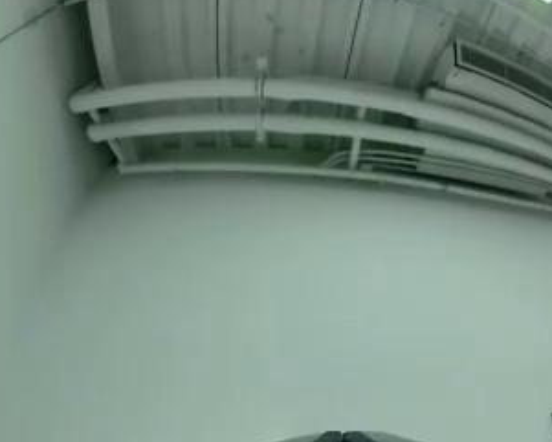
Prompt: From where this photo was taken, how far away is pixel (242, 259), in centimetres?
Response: 118.9

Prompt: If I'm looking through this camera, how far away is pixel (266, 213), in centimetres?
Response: 141.7

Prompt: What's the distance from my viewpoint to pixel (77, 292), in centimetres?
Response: 105.9

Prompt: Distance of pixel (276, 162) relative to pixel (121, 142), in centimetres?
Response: 87.3

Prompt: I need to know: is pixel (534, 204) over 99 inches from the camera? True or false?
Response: False.

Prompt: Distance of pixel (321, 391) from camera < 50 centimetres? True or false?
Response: False.

